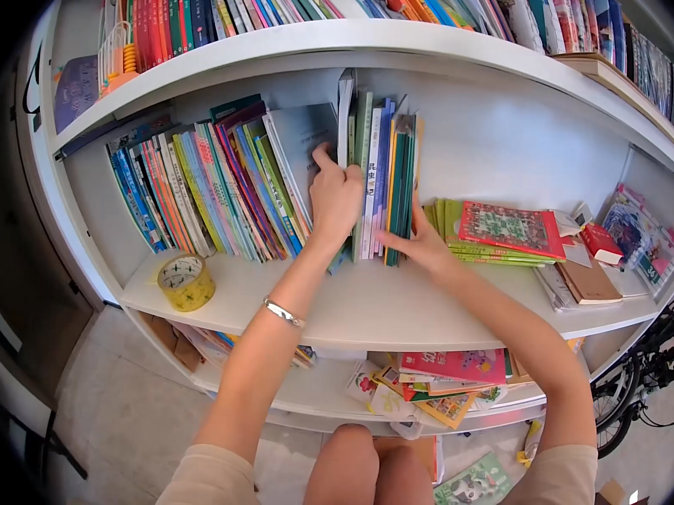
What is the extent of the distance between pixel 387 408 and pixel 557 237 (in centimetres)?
49.7

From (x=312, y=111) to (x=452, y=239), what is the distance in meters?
0.313

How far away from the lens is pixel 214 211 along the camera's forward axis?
0.397 metres

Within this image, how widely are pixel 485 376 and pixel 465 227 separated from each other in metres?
0.280

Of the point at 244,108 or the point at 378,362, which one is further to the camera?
the point at 378,362

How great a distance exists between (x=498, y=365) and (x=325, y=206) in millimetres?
430

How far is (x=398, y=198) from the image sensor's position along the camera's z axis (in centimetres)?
32.9

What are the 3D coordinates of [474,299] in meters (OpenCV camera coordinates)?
(0.177, 0.061, 0.298)

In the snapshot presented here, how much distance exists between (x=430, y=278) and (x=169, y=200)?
0.451 m

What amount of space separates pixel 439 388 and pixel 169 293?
49.3 cm

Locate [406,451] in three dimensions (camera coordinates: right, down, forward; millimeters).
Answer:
(204, 626, 611)

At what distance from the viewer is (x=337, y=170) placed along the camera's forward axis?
0.302m

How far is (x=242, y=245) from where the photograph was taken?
414 millimetres

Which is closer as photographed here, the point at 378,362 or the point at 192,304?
the point at 192,304

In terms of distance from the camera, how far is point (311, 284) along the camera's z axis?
0.933ft

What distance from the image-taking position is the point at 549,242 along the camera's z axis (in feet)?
1.129

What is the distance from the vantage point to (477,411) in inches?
17.69

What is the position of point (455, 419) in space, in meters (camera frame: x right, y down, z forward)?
(0.247, 0.360, 0.425)

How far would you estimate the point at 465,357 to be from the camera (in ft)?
1.349

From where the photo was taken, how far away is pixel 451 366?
401mm
